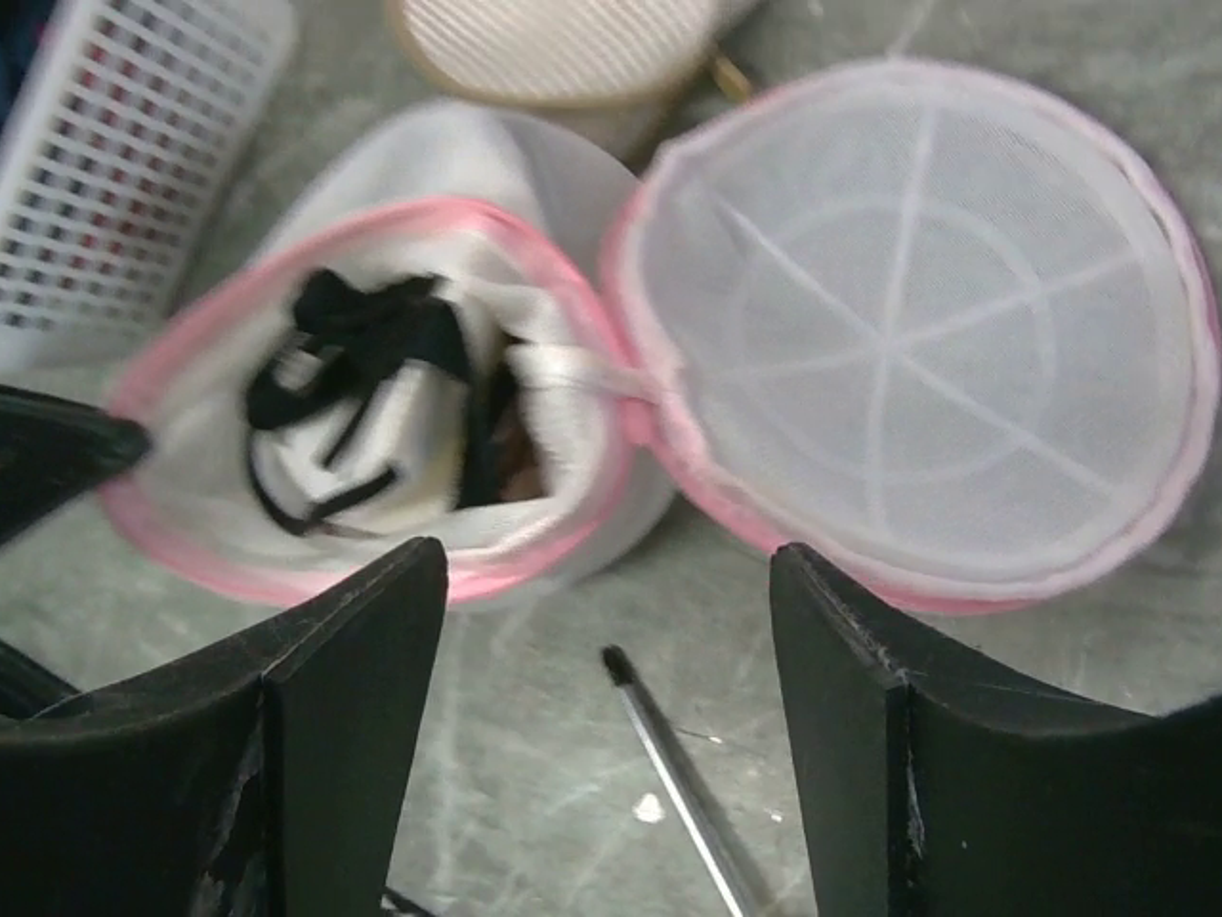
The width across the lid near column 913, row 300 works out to 14.7 centimeters.
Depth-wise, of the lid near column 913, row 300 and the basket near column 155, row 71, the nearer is the lid.
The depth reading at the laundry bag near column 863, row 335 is 23.9 centimeters.
